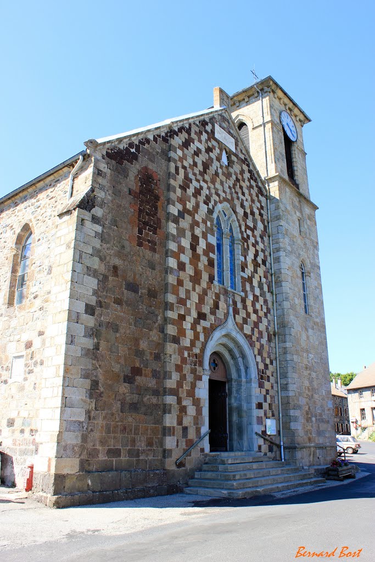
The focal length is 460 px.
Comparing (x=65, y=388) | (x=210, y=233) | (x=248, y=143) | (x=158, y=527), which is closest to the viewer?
(x=158, y=527)

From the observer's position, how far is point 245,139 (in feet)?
70.7

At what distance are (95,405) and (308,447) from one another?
9.51 meters

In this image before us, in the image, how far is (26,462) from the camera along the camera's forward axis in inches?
390

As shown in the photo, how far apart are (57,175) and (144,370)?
5476mm

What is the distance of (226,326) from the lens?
46.6 ft

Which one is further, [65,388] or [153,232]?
[153,232]

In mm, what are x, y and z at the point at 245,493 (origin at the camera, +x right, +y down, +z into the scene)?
(1292, 4769, 10391)

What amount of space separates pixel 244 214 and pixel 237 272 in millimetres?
2590

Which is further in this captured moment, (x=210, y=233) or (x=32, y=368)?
(x=210, y=233)

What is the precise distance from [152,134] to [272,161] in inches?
308

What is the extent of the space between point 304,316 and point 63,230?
11.0 meters

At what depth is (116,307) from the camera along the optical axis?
10.7 metres

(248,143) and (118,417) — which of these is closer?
(118,417)

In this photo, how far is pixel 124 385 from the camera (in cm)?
1050

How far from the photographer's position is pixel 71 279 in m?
9.87

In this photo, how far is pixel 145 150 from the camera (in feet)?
42.5

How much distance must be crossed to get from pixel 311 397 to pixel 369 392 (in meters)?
43.0

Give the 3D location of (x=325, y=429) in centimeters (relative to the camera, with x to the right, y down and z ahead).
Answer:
(532, 571, 1781)

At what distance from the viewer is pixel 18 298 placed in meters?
12.3

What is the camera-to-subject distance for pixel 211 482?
1115cm

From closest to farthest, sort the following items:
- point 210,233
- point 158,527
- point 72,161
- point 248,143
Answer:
point 158,527 < point 72,161 < point 210,233 < point 248,143

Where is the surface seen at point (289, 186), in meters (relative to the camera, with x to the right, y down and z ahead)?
(4.40, -4.08, 19.97)
